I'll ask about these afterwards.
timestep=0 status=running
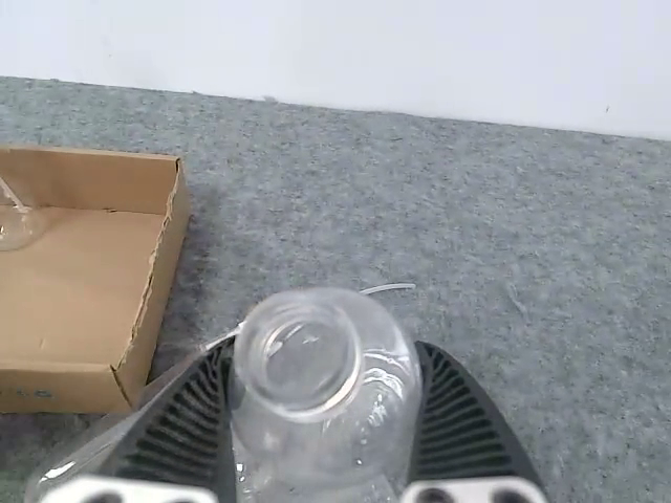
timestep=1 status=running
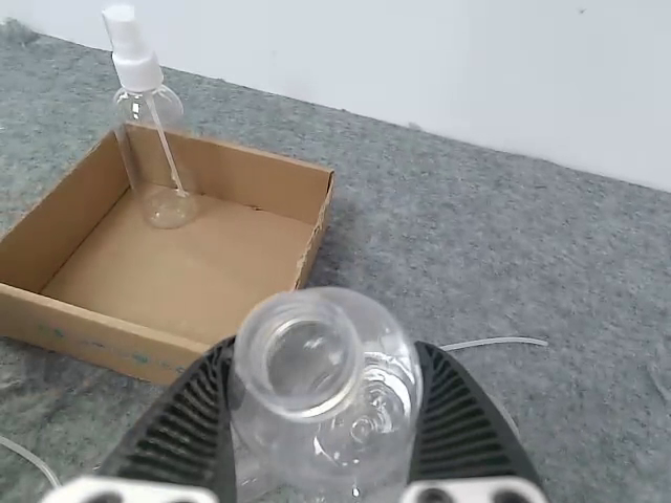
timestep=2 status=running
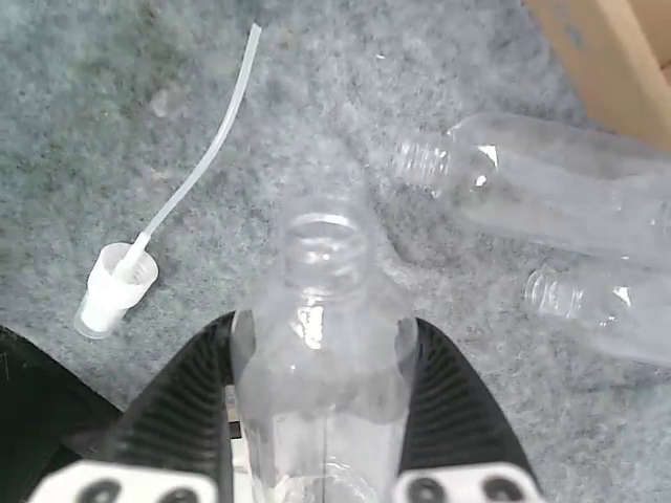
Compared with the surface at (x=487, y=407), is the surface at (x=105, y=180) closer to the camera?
Nope.
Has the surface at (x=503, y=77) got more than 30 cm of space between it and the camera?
Nope.
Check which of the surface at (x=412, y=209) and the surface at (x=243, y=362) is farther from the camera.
The surface at (x=412, y=209).
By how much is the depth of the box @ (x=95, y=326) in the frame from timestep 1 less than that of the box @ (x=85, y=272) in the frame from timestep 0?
7 cm.
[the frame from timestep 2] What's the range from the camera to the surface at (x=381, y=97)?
18 cm.
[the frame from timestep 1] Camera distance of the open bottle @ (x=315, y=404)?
11 cm.
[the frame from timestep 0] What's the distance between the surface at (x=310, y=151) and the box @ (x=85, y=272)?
19 cm.
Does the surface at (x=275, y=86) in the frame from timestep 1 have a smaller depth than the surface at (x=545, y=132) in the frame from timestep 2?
Nope.
